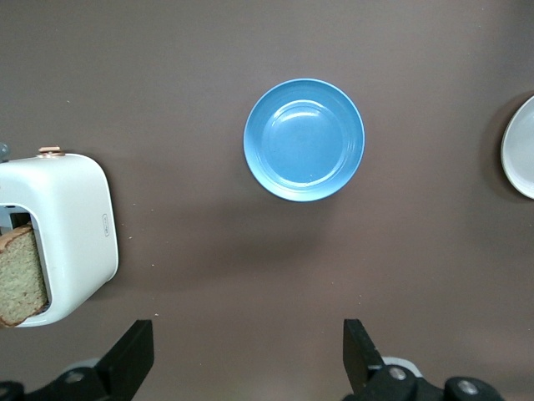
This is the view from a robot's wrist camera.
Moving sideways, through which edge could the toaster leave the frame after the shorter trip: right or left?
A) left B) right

A

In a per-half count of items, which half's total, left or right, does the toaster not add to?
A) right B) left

A

